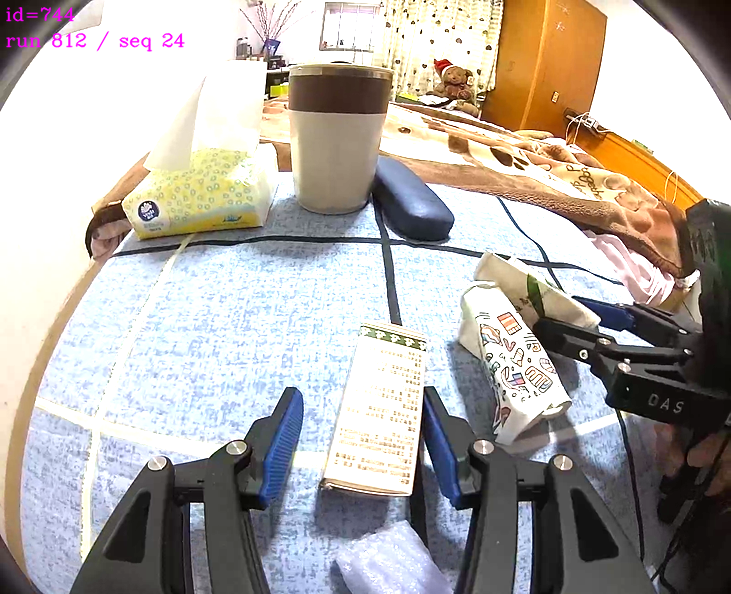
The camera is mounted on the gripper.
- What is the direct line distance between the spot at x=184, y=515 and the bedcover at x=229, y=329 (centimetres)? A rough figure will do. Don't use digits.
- eleven centimetres
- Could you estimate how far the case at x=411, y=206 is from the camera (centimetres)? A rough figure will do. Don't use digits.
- twenty-one centimetres
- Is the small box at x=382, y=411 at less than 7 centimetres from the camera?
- no
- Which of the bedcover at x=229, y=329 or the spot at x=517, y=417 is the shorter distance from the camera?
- the spot at x=517, y=417
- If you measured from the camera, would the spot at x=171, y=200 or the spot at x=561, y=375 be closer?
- the spot at x=561, y=375
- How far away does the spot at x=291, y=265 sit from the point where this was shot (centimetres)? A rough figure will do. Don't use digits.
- eighteen centimetres
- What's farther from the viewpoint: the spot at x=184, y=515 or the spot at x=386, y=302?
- the spot at x=386, y=302
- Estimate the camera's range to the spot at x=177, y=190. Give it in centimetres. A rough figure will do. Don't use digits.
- seventeen centimetres
